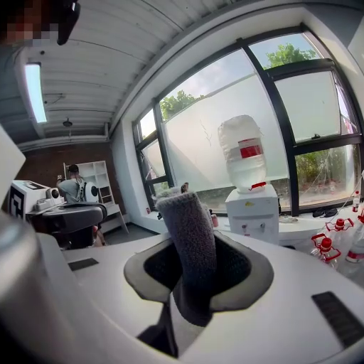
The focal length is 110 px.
(1) Depth-wise, which is further back, the cloth located at (185, 212) or point (109, 188)?
Solution: point (109, 188)
(2) Distance of point (208, 269) from the lens (m)?
Solution: approx. 0.07 m
(3) Which is closer: point (160, 159), the dispenser located at (252, 212)?
Solution: the dispenser located at (252, 212)
